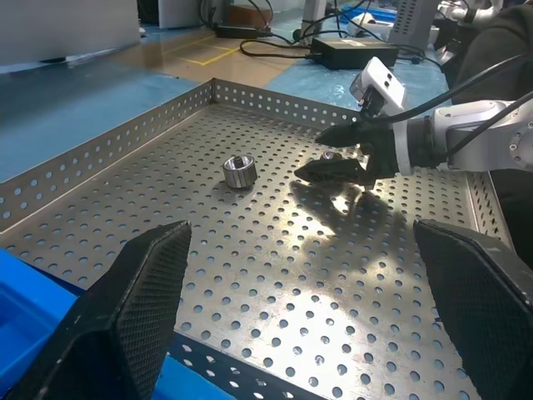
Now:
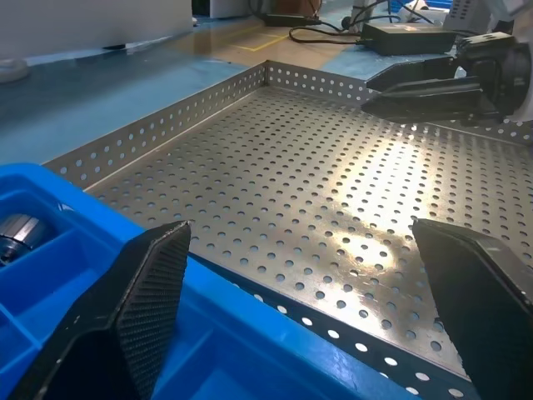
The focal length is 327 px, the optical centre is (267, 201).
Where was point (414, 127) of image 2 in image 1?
[357, 146]
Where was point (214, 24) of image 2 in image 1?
[164, 35]
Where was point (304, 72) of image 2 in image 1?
[250, 90]
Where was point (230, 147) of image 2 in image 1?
[172, 174]
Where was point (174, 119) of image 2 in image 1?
[113, 145]
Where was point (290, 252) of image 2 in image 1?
[227, 288]
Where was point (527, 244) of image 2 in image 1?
hidden
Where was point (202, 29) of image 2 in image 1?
[151, 40]
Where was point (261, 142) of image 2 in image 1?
[205, 167]
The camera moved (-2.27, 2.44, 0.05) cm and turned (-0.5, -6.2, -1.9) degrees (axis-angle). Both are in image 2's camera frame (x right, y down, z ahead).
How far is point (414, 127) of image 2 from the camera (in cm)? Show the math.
In image 1: (357, 146)
Lens distortion: small
Without the rotation = (357, 146) rotated by (0.5, 6.2, 1.9) degrees = (398, 145)
Shift in y = 145 - 127 = 18 px
Pixels from centre = 145 - 201 = -56 px
Depth = (focal length × move down - pixels from centre × move ahead) / shift = (327 × 2.44 - (-56) × 0.05) / 18 = (797.88 - (-2.8)) / 18 = 800.68 / 18 = 44.5 cm
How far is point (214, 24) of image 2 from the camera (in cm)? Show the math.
In image 1: (164, 35)
Lens distortion: small
Without the rotation = (164, 35) rotated by (0.5, 6.2, 1.9) degrees = (207, 33)
Shift in y = 33 - 24 = 9 px, too small to triangulate
Depth ≈ 90.2 cm
